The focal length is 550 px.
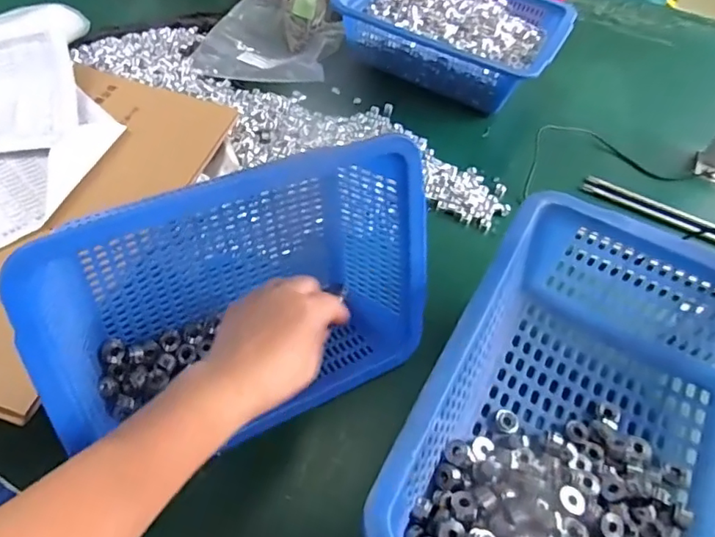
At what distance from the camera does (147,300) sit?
46.7 centimetres

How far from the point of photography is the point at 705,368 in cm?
54.8

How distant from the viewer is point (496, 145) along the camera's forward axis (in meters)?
0.81

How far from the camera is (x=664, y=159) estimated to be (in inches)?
31.24

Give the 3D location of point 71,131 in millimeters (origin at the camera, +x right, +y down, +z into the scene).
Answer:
(-312, -149, 561)

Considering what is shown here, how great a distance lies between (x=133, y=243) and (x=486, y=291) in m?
0.29

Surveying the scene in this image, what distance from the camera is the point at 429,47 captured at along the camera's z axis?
2.477ft

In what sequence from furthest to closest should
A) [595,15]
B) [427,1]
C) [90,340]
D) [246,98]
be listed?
1. [595,15]
2. [427,1]
3. [246,98]
4. [90,340]

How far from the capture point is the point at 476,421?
1.664 feet

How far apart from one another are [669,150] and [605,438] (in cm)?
48.6

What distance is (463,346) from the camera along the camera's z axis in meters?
0.43

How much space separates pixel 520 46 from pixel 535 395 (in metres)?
0.51

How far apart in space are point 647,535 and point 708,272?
219mm

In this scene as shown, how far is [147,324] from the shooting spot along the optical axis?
47.6 cm

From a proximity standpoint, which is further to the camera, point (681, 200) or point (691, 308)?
point (681, 200)

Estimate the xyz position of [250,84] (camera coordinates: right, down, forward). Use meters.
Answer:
(-0.152, -0.261, 0.749)

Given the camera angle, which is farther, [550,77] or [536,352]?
[550,77]

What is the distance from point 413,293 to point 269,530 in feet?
0.77

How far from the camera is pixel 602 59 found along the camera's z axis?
94.8 cm

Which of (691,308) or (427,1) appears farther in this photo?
(427,1)

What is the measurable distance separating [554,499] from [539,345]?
153 millimetres

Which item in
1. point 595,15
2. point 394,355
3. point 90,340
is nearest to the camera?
point 90,340

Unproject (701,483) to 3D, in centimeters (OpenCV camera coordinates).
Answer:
(28.3, 17.7, 50.2)
